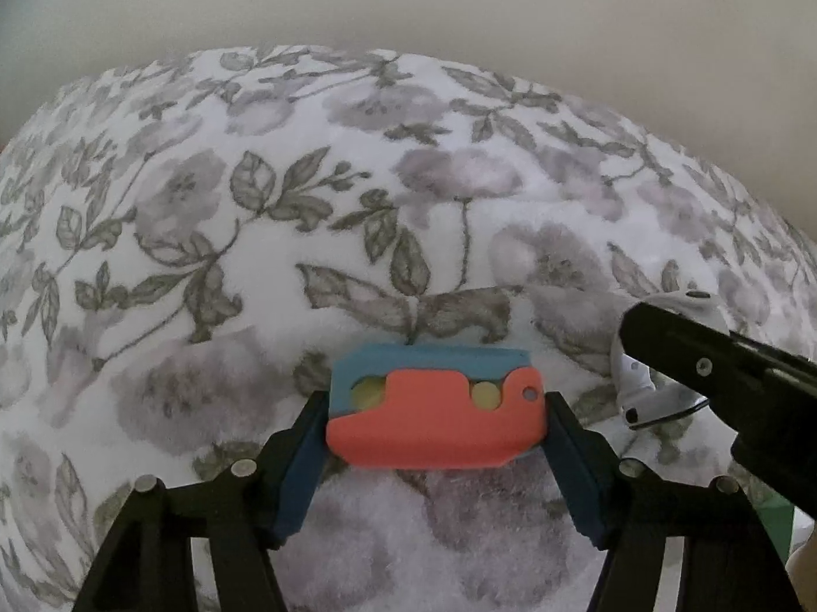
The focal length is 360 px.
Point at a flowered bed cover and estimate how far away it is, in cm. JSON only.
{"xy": [197, 229], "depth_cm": 14.4}
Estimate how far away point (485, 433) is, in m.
0.103
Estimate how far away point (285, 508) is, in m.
0.067
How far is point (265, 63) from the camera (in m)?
0.221
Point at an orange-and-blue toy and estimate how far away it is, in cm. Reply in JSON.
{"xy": [421, 405], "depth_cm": 10.5}
